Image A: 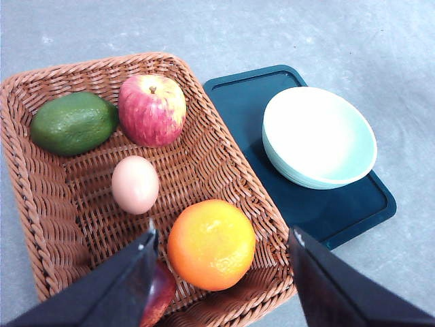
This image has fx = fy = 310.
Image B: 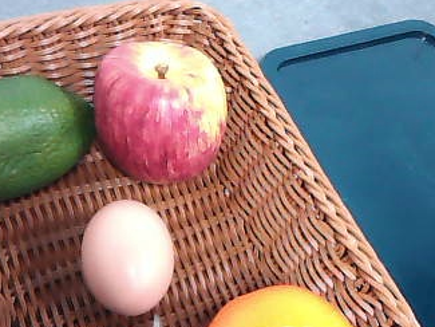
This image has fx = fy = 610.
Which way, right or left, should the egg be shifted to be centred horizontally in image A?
right
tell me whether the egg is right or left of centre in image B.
left
